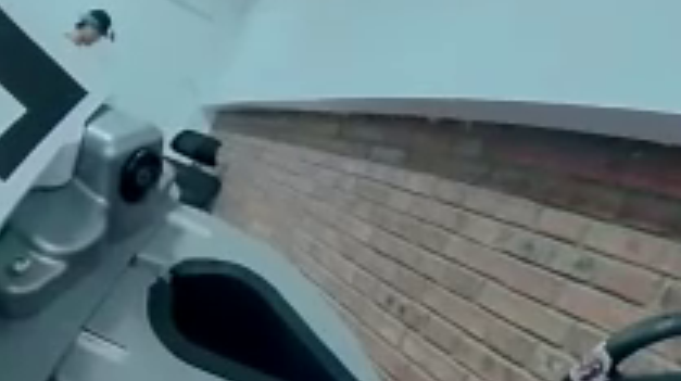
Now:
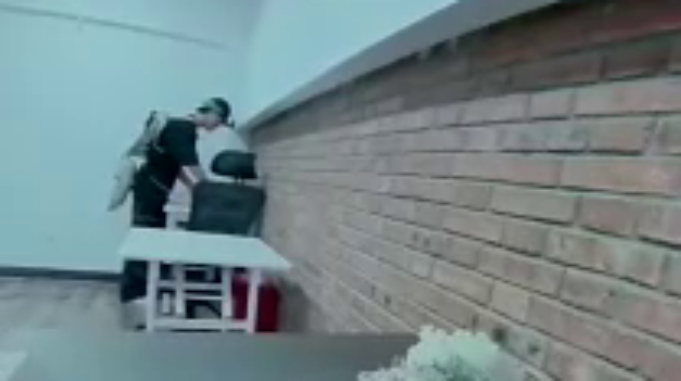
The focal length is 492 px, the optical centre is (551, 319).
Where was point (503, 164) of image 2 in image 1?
[499, 263]
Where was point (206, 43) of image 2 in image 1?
[196, 11]
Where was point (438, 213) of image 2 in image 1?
[419, 285]
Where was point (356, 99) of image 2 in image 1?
[349, 132]
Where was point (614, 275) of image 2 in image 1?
out of view
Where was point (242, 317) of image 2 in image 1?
hidden
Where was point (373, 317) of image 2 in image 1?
hidden
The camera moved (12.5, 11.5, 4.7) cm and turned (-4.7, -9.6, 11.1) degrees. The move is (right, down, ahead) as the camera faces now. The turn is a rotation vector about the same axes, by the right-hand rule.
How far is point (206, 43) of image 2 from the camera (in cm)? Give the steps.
Same point in image 1: (196, 11)
Lens distortion: too large to triangulate
Estimated depth ~ 328.8 cm
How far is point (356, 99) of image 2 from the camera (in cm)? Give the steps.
Same point in image 1: (349, 132)
Lens distortion: too large to triangulate
Estimated depth ~ 157.6 cm
